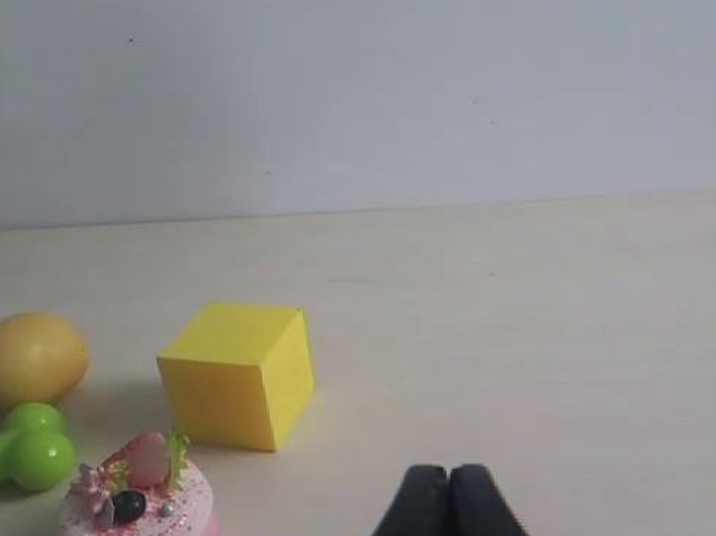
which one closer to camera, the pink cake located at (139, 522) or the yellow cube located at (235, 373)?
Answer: pink cake
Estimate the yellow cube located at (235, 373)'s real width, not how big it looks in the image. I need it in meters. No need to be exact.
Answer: 0.09
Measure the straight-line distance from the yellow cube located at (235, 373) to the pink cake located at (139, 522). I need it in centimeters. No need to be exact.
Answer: 9
